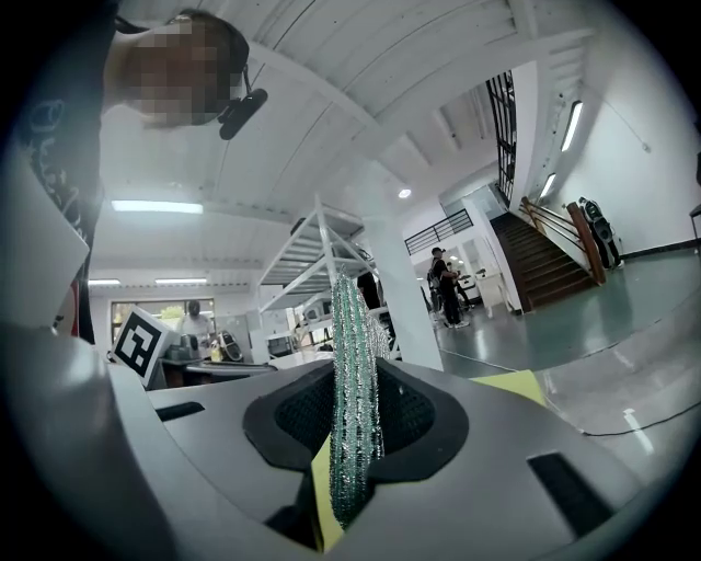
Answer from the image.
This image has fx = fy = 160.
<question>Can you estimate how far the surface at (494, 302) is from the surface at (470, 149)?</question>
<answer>5794 millimetres</answer>
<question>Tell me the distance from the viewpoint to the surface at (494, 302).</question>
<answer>3076 millimetres</answer>
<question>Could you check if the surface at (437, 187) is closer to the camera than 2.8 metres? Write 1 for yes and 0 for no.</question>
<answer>0</answer>
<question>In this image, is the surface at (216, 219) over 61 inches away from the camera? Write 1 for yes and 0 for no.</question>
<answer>1</answer>
